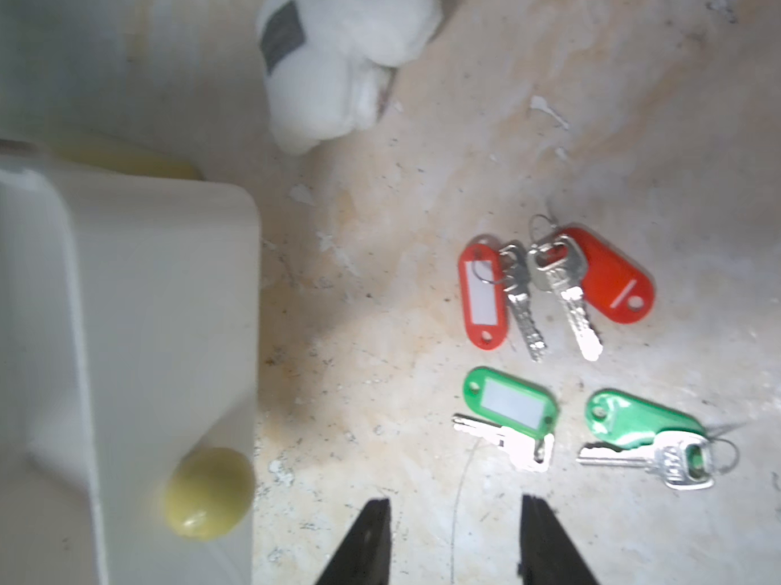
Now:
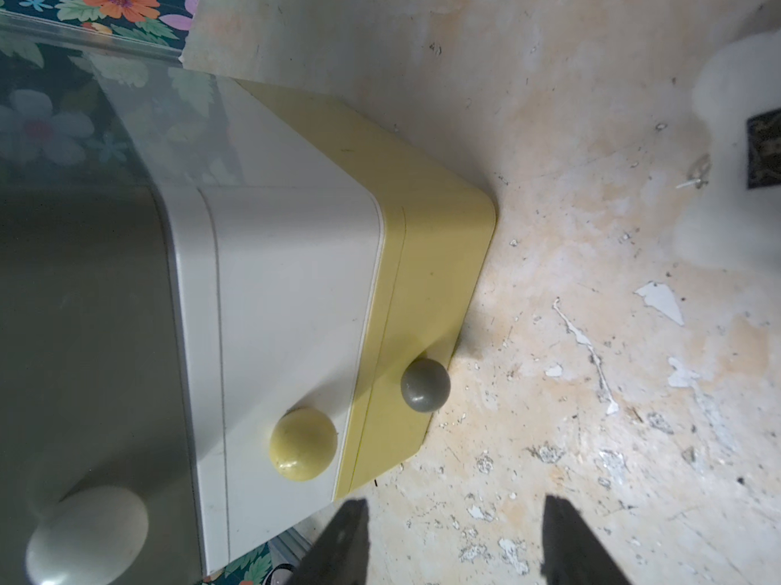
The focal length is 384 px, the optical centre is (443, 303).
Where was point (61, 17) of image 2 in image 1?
out of view
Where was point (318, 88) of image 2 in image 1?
[44, 116]
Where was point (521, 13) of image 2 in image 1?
[181, 25]
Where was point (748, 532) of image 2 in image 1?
[382, 330]
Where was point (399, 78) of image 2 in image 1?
[111, 90]
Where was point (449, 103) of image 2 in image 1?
[151, 101]
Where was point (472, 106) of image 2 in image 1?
[167, 99]
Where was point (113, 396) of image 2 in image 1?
out of view
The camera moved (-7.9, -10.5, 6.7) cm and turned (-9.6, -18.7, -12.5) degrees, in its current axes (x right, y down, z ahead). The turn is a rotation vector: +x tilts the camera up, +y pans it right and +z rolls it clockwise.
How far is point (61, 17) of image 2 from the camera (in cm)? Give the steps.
Same point in image 1: out of view, so can't triangulate
Depth by eye ≈ 52.7 cm
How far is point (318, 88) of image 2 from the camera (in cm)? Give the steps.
Same point in image 1: (44, 116)
Lens distortion: small, but non-square pixels can throw off triangulation
Depth by eye ≈ 31.9 cm
